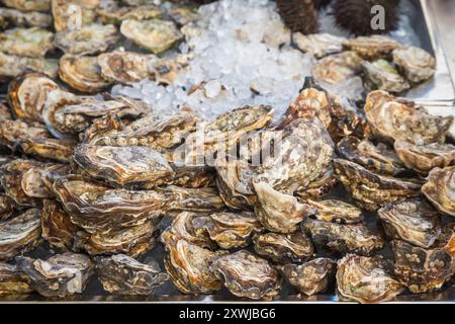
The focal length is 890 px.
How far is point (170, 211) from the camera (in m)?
0.912
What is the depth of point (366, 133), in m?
0.975
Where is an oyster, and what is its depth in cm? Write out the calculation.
Pixel: (123, 165)
Edge pixels: (74, 157), (174, 173)
Apparent size = √((174 - 74)² + (173 - 157)²) = 101 px
Physical size ≈ 10.0 cm
Depth = focal length × physical size / apparent size = 890 × 10.0 / 101 = 88.1 cm
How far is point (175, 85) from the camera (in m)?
1.112
